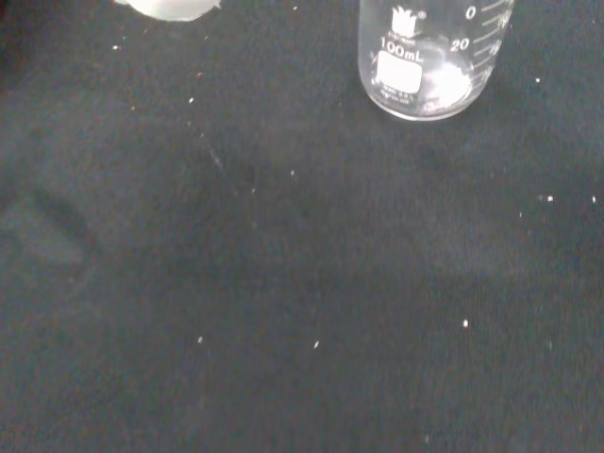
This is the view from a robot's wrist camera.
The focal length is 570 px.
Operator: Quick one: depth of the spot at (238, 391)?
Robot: 170mm
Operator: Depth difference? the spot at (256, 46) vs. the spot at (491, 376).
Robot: 66mm
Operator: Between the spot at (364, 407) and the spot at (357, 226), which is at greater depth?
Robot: The spot at (357, 226)
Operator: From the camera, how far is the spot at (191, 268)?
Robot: 189mm
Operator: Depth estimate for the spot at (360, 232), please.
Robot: 194mm
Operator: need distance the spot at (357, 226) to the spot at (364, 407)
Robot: 59mm
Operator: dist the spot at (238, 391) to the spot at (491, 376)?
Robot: 74mm
